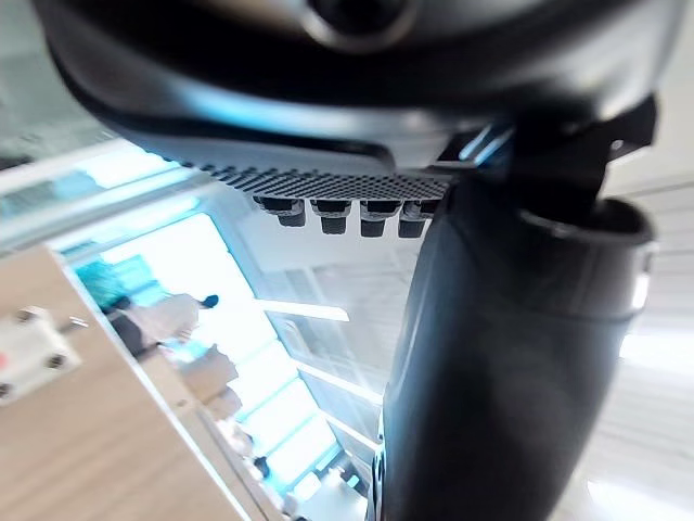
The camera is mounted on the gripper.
> Tell me how far into the scene the spot at pixel 496,230 sits, measured from the camera.
In this image, the depth of the spot at pixel 496,230 is roughly 4.2 cm.
> dist the spot at pixel 516,316 to the spot at pixel 408,372?
The distance from the spot at pixel 516,316 to the spot at pixel 408,372 is 1.9 cm.
> depth of the spot at pixel 445,389
The depth at the spot at pixel 445,389 is 4.7 cm.
> What's the z-distance of the spot at pixel 598,321 from the camera?
Looking through the camera, the spot at pixel 598,321 is about 4.1 cm away.
